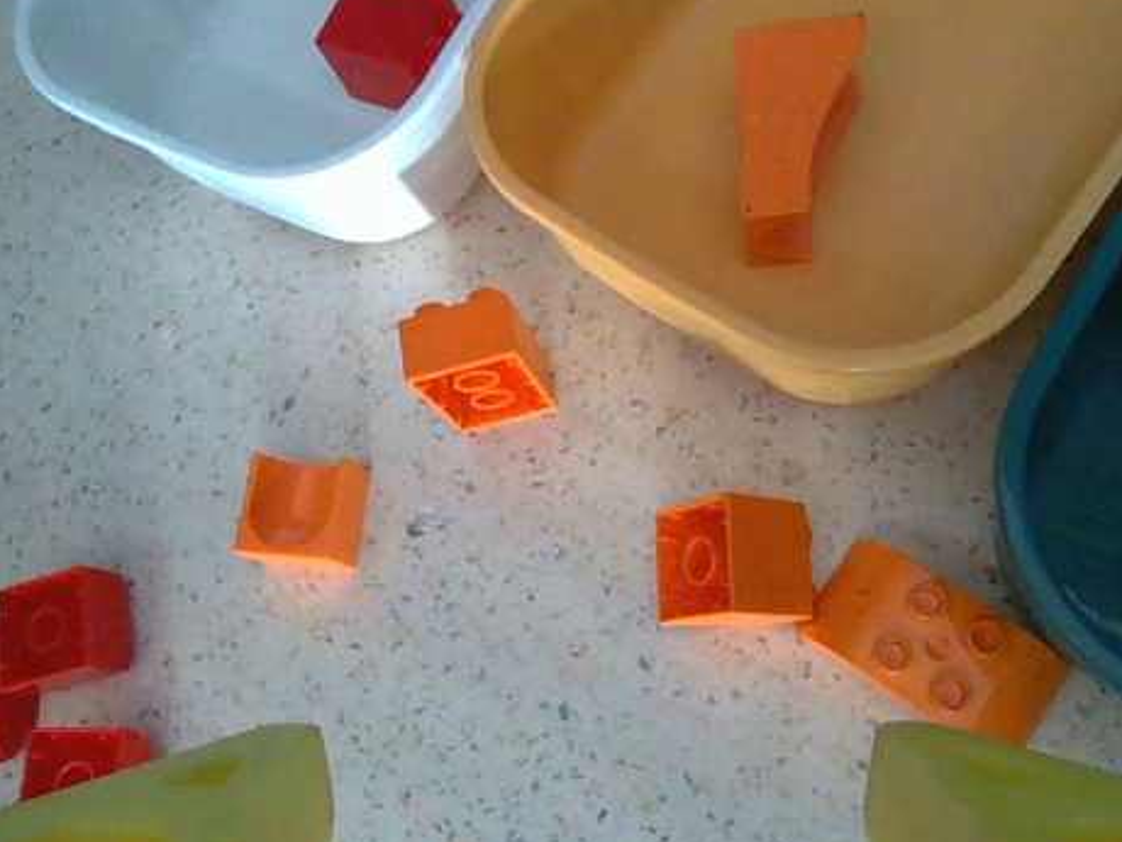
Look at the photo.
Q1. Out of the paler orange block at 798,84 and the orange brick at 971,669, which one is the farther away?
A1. The paler orange block

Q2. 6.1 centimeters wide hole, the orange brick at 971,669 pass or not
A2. Yes

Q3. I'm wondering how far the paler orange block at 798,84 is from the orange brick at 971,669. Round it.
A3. 17 centimeters

